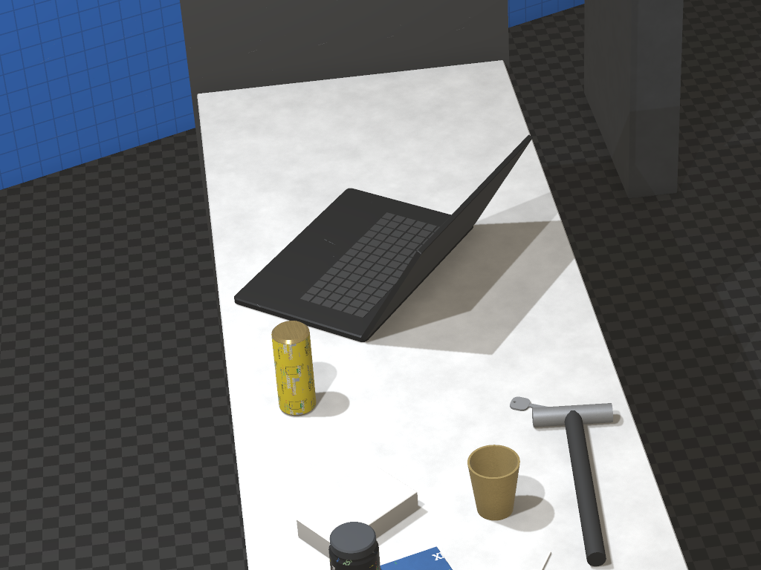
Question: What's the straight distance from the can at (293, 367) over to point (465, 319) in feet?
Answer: 1

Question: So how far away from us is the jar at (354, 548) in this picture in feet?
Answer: 8

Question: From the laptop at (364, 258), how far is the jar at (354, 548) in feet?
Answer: 3

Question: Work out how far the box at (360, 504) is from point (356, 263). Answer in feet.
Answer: 2

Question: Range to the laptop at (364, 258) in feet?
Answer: 11

